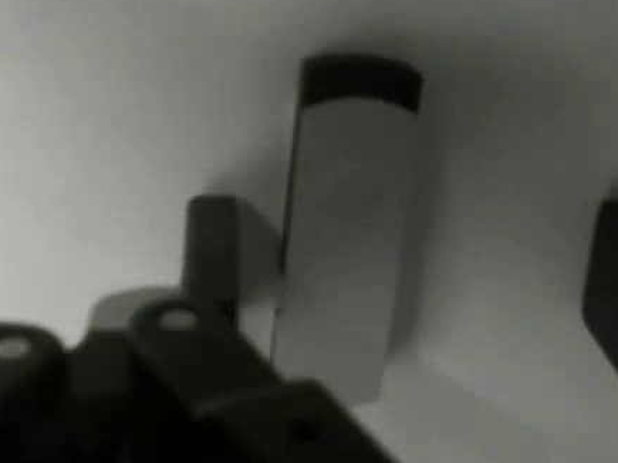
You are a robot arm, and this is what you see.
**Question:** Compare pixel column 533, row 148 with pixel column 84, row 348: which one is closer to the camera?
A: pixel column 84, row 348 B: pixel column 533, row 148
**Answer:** A

